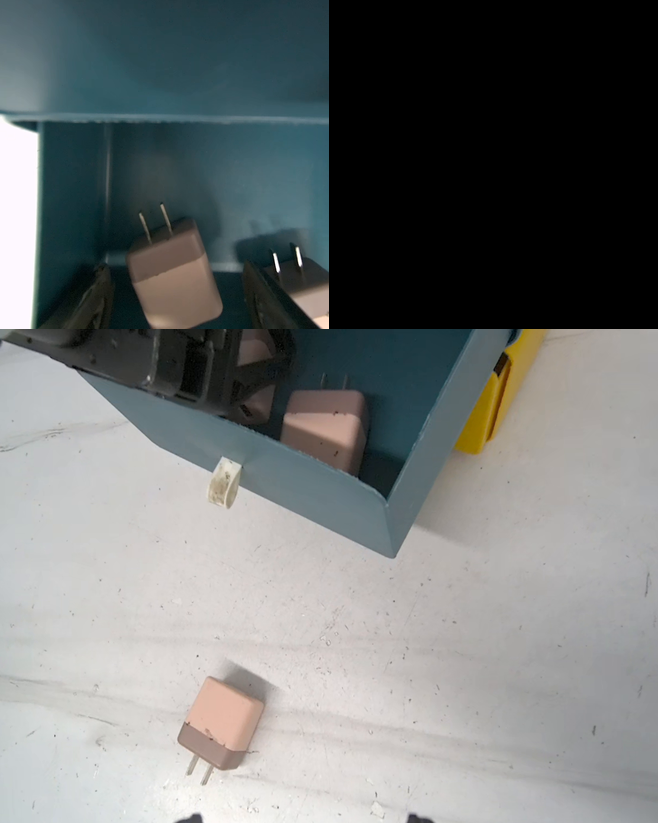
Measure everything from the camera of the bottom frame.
### In this picture, how far from the camera is the bench at pixel column 547, row 690 (millimeters)?
237 millimeters.

### Work out how far pixel column 56, row 442 is from the bench at pixel column 547, row 690. [millimeters]
485 millimeters.

### I need to know: is pixel column 538, row 700 over 100 millimeters from the camera?
Yes.

### Work out whether pixel column 610, row 372 or pixel column 56, row 442 is the more distant one.
Pixel column 56, row 442.

### Estimate the distance from the camera to pixel column 398, row 619. [millimeters]
270 millimeters.

### What's the range from the camera to pixel column 218, row 753 (millimeters)?
240 millimeters.

### How far do you reckon pixel column 398, row 619 is from pixel column 610, row 372 (millimeters)?
214 millimeters.

